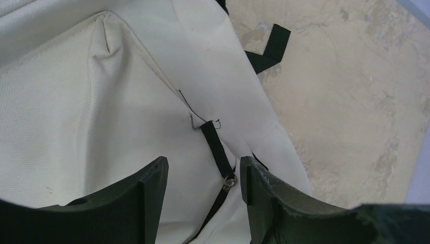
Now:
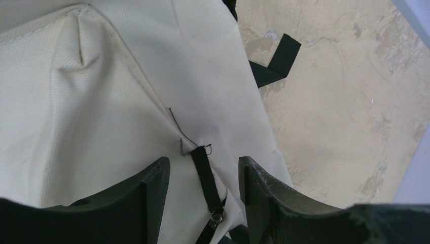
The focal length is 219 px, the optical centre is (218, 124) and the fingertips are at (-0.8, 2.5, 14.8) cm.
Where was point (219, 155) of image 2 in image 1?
[227, 130]
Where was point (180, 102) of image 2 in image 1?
[188, 85]
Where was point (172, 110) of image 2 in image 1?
[181, 91]
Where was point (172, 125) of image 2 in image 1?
[183, 104]
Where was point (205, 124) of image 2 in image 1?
[211, 103]
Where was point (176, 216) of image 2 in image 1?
[194, 182]
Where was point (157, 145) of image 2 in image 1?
[172, 121]
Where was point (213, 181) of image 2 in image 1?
[223, 152]
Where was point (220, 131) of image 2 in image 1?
[225, 109]
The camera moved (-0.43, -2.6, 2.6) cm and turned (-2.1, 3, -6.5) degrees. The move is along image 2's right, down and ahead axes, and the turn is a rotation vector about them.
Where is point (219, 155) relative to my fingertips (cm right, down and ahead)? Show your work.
Same point in image 1: (227, 130)
Lens distortion: small
Without the rotation = (227, 130) rotated by (2.1, -3, 6.5) degrees = (215, 122)
Disparity in y = 122 − 155 = -33 px
Pixels from centre = 122 − 124 = -2 px
Depth = (focal length × move down − pixels from centre × move ahead) / disparity = (219 × (-2.6) − (-2) × 2.6) / (-33) = (-569.4 − (-5.2)) / (-33) = -564.2 / (-33) = 17.1 cm
Right of the camera = (x − centre x) × depth / focal length = (219 − 218) × 17.1 / 219 = 0.1 cm
Down from the camera = (y − centre y) × depth / focal length = (155 − 124) × 17.1 / 219 = 2.4 cm
Offset = (right, down, depth) − fingertips = (0.1, 2.4, 17.1) − (-0.8, 2.5, 14.8) = (0.9, -0.1, 2.3) cm
Between the fingers? no
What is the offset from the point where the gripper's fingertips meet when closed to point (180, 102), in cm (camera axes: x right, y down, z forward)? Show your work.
Same point in image 1: (188, 85)
Lens distortion: small
Without the rotation = (188, 85) rotated by (2.1, -3, 6.5) degrees = (181, 72)
Disparity in y = 72 − 102 = -30 px
Pixels from centre = 72 − 124 = -52 px
Depth = (focal length × move down − pixels from centre × move ahead) / disparity = (219 × (-2.6) − (-52) × 2.6) / (-30) = (-569.4 − (-135.2)) / (-30) = -434.2 / (-30) = 14.5 cm
Right of the camera = (x − centre x) × depth / focal length = (180 − 218) × 14.5 / 219 = -2.5 cm
Down from the camera = (y − centre y) × depth / focal length = (102 − 124) × 14.5 / 219 = -1.5 cm
Offset = (right, down, depth) − fingertips = (-2.5, -1.5, 14.5) − (-0.8, 2.5, 14.8) = (-1.7, -4.0, -0.3) cm
Between the fingers? no
